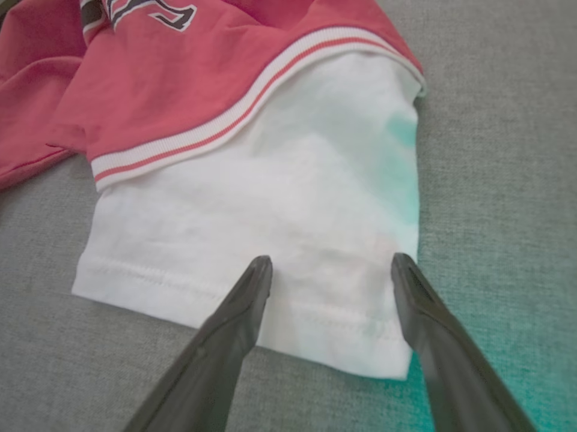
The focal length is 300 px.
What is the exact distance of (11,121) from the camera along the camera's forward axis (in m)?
0.208

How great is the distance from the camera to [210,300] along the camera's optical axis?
11.1 centimetres

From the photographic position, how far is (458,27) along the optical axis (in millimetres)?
147

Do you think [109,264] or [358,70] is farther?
[109,264]

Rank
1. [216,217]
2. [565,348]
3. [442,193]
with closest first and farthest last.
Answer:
[565,348] → [442,193] → [216,217]

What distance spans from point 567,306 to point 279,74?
13.2 cm

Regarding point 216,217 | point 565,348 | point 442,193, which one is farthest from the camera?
point 216,217

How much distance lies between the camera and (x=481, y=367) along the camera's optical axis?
0.057m

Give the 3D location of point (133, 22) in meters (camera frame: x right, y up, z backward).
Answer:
(-0.084, 0.106, -0.178)

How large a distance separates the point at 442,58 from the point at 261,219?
116 millimetres

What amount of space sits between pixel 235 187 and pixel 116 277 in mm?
61

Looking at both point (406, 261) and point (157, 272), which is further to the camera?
point (157, 272)

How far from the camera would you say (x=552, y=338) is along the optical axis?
0.245ft

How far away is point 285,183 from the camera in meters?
0.120

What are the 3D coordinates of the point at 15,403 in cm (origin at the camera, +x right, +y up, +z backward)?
(-11.6, -7.9, -12.7)

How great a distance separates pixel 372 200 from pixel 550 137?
2.91 inches

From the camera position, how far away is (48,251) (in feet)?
0.514

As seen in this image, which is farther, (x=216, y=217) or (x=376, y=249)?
(x=216, y=217)

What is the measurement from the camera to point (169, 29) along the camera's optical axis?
181 millimetres

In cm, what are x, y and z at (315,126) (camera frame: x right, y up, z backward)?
(1.1, 3.5, -11.8)

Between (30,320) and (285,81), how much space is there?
155mm

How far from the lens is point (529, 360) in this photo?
0.074 meters

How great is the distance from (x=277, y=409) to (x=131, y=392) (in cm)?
5.7
